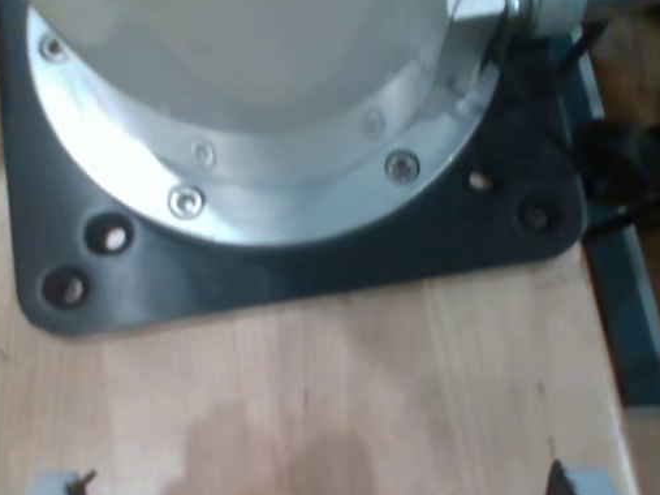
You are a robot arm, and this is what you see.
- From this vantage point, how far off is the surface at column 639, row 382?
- 79.3 centimeters
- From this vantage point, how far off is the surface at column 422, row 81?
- 18.7 centimeters
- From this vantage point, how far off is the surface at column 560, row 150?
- 20.7 centimeters
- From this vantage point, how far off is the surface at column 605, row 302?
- 86.4 centimeters
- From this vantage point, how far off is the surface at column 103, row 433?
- 19.8 centimeters
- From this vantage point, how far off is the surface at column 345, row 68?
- 15.5 centimeters
